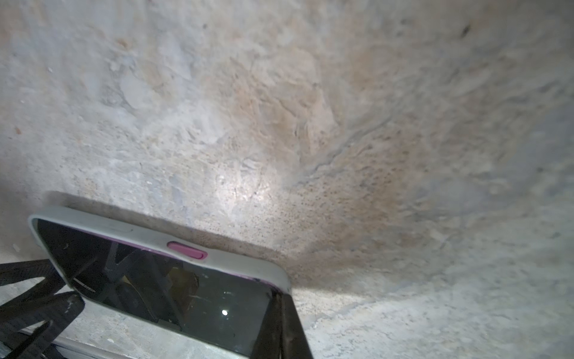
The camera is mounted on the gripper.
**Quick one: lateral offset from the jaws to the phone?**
To be in line with the phone, the fingertips should slide 4.1 cm left.

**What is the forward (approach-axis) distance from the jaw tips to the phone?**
Along the gripper's pointing direction, the phone lies ahead of the fingertips by 1.5 cm.

